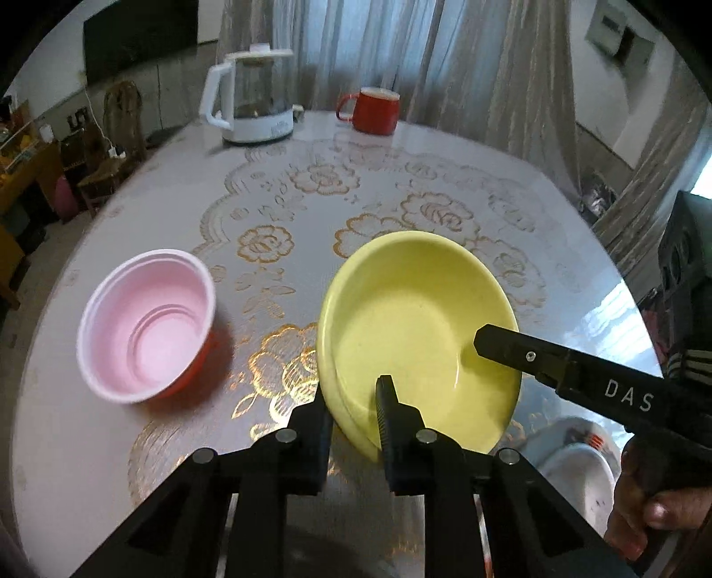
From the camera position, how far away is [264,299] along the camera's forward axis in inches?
8.74

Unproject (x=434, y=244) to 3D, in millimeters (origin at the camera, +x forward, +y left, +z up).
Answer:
(142, -44, 36)

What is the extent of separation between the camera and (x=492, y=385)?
14.0 centimetres

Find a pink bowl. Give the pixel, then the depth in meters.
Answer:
(147,328), 0.179 meters

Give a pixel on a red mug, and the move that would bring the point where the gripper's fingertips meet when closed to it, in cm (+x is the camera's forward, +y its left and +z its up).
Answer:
(372, 111), offset (28.8, -3.5, 41.2)

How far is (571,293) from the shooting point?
300 millimetres

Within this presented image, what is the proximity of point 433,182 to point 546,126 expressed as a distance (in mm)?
1568

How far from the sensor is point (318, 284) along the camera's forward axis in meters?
0.238

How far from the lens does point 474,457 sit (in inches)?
2.80

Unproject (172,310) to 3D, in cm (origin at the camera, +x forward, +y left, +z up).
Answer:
(19.0, 14.9, 0.0)

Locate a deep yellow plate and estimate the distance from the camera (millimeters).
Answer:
(414, 311), 161 millimeters

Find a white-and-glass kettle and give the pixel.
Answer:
(253, 98)

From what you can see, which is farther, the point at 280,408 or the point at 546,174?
the point at 546,174

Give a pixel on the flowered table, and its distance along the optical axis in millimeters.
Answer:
[311, 195], 312 millimeters

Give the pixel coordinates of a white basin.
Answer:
[574, 471]

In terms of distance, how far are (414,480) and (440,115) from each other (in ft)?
5.890

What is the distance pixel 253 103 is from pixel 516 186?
526 mm

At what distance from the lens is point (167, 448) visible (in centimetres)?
14.2

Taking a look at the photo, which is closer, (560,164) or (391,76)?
(391,76)

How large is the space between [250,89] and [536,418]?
186.6cm

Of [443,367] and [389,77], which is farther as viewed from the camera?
[389,77]

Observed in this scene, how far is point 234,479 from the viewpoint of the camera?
64 millimetres

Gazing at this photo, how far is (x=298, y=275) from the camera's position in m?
0.241
